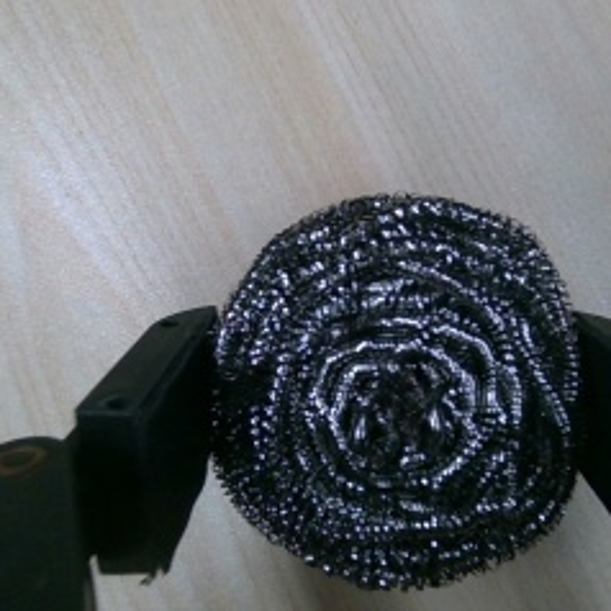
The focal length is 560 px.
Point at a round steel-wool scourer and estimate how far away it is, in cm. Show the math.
Location: (396, 417)
Edges: (219, 391), (576, 391)
Size in pixels = 576 − 219 = 357 px
Physical size ≈ 4.8 cm
Depth = focal length × physical size ÷ size in pixels = 560 × 4.8 ÷ 357 = 7.5 cm
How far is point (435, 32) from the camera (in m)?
0.117
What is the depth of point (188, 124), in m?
0.118
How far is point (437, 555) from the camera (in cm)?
7.5
